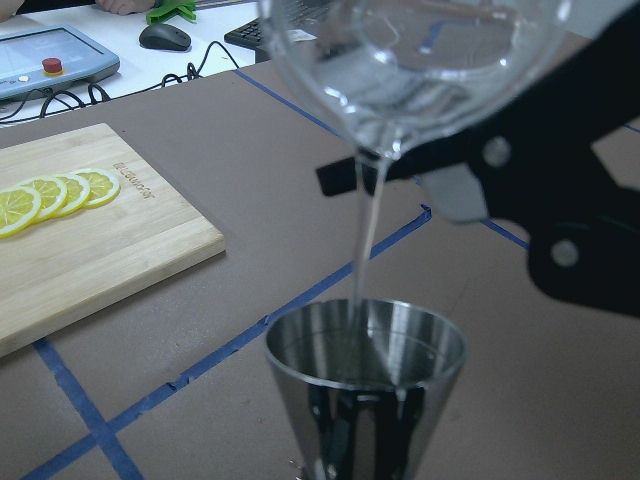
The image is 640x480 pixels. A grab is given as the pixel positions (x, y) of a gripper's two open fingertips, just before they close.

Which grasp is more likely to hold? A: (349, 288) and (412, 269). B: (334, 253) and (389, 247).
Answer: B

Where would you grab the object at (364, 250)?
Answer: [[343, 247], [380, 255]]

